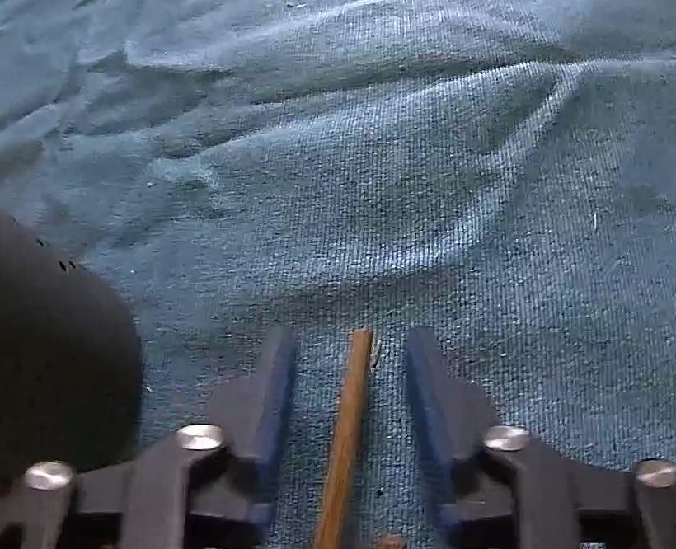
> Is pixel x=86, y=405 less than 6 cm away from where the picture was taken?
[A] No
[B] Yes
[A]
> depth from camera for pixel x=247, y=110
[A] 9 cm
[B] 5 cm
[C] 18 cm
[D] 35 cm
[C]
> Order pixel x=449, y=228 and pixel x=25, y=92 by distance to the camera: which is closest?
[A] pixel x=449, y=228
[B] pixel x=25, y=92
[A]
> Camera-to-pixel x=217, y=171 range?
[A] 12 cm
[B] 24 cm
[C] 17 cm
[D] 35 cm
[C]
